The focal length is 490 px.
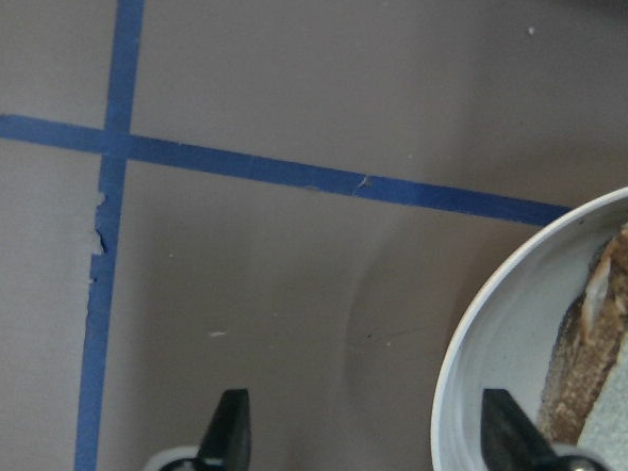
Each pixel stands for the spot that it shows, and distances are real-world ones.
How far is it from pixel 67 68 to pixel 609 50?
0.203m

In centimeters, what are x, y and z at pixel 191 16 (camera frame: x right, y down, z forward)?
(-4.4, -7.9, 17.8)

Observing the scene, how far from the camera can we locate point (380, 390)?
214 mm

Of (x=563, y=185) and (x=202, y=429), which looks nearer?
(x=563, y=185)

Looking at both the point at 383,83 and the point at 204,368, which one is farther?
the point at 204,368

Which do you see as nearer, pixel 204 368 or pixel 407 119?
pixel 407 119

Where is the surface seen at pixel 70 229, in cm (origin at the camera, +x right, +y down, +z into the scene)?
(-9.5, -0.2, 19.5)

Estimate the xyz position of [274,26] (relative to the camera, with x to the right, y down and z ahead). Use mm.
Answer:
(-15, -76, 180)

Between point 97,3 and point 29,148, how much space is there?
5.9 centimetres

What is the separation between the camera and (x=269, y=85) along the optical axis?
0.184 metres

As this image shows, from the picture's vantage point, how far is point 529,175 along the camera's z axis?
0.637 ft

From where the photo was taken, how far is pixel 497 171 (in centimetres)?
19.4

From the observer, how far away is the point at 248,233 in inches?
7.75

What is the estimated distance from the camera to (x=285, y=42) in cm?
18.1

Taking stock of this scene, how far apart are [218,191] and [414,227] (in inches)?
3.12

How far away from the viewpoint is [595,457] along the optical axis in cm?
10.7

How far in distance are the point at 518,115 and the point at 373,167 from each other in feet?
0.197

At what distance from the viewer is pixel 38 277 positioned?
19.9 cm

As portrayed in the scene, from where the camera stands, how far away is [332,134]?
0.189 m

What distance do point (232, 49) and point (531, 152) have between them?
122mm

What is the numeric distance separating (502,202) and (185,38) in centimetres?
13.7
